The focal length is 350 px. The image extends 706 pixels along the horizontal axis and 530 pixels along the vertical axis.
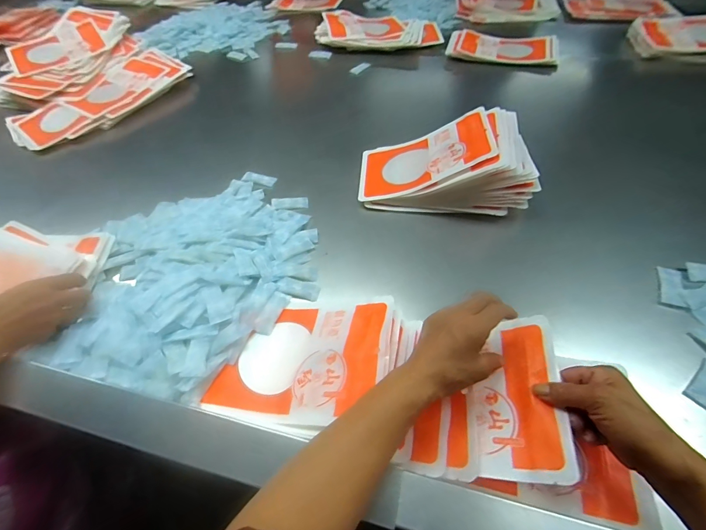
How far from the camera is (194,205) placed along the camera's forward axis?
635mm

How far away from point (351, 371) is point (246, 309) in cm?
19.5

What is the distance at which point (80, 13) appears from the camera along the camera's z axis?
1028 mm

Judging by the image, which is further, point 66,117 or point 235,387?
point 66,117

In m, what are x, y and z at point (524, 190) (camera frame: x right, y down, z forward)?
(0.270, -0.118, 0.560)

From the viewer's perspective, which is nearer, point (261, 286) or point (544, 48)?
point (261, 286)

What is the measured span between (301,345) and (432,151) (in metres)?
0.424

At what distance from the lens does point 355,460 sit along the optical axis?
0.289 metres

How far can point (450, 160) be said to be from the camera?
599 millimetres

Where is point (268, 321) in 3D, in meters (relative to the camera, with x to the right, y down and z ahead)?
(-0.119, 0.079, 0.494)

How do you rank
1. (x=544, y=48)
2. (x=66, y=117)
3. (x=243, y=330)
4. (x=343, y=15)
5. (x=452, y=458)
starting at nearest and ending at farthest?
(x=452, y=458) → (x=243, y=330) → (x=66, y=117) → (x=544, y=48) → (x=343, y=15)

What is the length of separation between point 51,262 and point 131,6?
1.427 m

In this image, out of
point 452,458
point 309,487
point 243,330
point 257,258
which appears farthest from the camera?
point 257,258

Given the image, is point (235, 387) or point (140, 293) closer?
point (235, 387)

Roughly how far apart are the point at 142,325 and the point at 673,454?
0.576 metres

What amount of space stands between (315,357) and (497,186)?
38.8cm

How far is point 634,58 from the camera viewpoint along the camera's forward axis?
1003mm

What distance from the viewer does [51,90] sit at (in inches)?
35.94

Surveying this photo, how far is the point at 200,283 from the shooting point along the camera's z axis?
516 millimetres

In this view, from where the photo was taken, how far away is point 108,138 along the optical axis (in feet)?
2.824

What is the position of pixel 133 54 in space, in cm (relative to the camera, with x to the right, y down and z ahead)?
(-63.8, -61.1, 101.4)

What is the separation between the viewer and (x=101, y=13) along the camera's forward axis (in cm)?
102.8

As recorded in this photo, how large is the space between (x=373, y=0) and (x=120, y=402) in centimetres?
149.9
